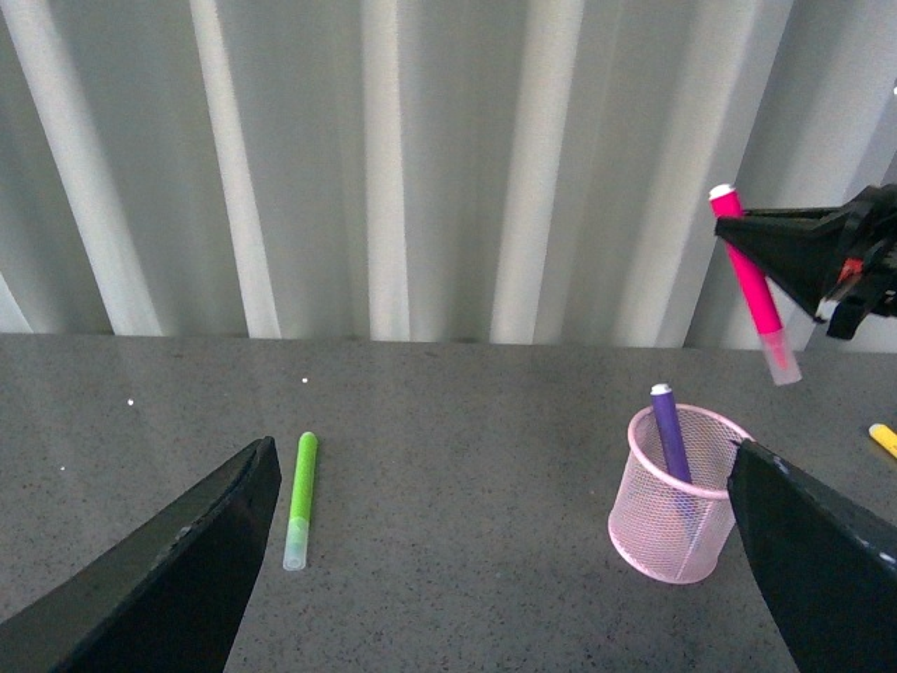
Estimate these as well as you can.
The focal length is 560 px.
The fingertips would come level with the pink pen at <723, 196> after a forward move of 228 mm.
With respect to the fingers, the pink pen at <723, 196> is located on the right.
